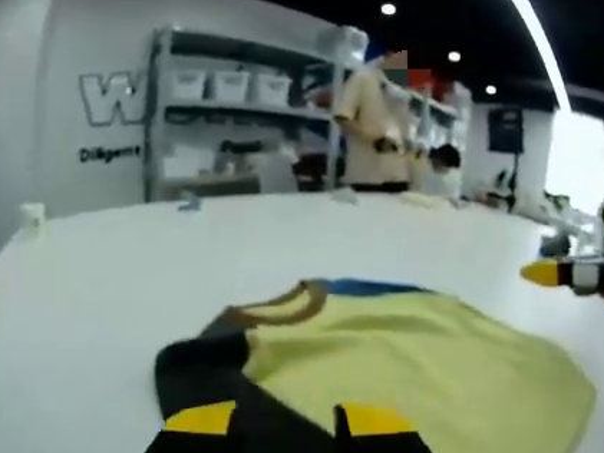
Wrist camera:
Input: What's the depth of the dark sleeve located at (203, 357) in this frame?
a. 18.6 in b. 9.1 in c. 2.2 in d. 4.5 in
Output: b. 9.1 in
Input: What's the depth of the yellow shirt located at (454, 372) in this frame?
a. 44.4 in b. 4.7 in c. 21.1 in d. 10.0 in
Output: d. 10.0 in
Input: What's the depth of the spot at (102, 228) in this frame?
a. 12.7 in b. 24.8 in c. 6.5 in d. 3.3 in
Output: b. 24.8 in
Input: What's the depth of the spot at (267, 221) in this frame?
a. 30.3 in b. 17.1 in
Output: a. 30.3 in
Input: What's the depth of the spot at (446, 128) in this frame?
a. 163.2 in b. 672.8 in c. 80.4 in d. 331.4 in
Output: a. 163.2 in
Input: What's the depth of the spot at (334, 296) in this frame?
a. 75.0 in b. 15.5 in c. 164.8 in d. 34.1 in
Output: b. 15.5 in
